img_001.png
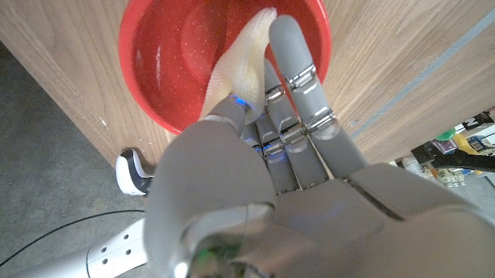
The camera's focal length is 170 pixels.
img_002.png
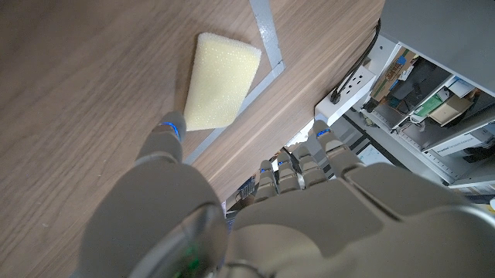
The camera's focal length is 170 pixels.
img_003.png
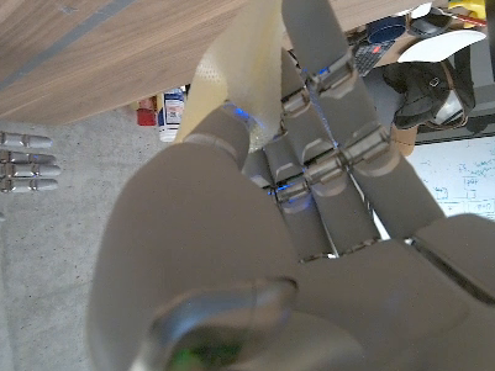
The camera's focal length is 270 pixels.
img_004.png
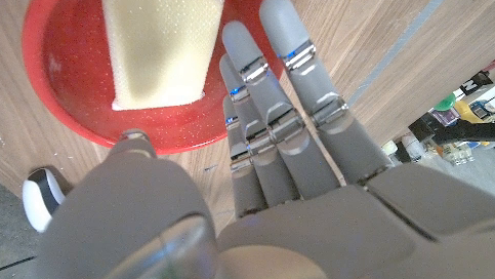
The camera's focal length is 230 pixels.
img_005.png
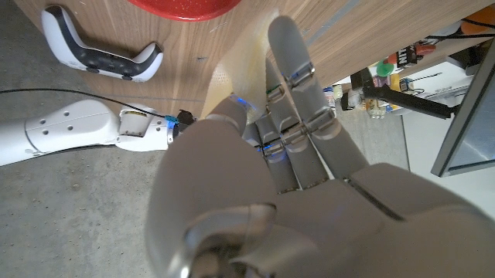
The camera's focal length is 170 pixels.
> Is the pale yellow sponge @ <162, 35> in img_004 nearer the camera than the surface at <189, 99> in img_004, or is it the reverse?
The pale yellow sponge @ <162, 35> in img_004.
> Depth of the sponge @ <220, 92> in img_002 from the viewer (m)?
0.190 meters.
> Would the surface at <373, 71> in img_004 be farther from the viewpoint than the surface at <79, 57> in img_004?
Yes.
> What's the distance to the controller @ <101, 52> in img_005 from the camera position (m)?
0.297 meters.
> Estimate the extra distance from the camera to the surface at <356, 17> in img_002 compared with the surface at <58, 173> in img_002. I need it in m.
0.106 meters.
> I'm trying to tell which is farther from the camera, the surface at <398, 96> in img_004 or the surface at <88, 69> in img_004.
The surface at <398, 96> in img_004.
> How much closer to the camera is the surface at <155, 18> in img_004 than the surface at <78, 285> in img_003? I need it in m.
0.804 meters.
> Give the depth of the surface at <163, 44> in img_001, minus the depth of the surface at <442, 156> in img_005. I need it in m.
-0.311 meters.
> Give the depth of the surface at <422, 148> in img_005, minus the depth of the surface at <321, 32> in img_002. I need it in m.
1.402 meters.
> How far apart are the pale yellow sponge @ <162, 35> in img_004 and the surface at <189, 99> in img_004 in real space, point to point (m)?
0.070 meters.
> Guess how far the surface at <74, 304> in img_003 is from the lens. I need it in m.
0.924 meters.
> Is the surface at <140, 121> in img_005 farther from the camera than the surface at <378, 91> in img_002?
No.
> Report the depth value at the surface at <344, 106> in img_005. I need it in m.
1.244 meters.
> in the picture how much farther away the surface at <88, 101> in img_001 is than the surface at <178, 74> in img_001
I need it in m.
0.028 meters.
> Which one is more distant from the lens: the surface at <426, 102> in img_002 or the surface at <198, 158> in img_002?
The surface at <426, 102> in img_002.
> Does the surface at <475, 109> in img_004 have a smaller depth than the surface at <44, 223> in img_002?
No.
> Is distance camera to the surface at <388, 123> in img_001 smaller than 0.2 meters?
No.
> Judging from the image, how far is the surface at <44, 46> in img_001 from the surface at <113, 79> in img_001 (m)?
0.049 meters.
